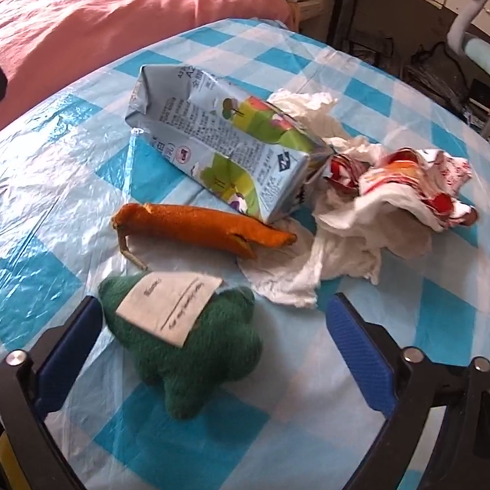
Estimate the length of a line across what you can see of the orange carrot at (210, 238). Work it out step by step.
Actual span ~ 8.7 cm
Endpoints: (117, 235), (293, 242)
Apparent span = sqrt((293 - 117)**2 + (242 - 235)**2) = 176 px
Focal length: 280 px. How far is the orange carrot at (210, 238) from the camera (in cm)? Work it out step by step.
Depth = focal length * actual span / apparent span = 280 * 8.7 / 176 = 13.8 cm
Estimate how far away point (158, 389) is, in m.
0.102
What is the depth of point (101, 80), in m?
0.242
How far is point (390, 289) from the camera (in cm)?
13.1
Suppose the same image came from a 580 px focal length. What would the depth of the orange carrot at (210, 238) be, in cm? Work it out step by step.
Depth = focal length * actual span / apparent span = 580 * 8.7 / 176 = 28.7 cm
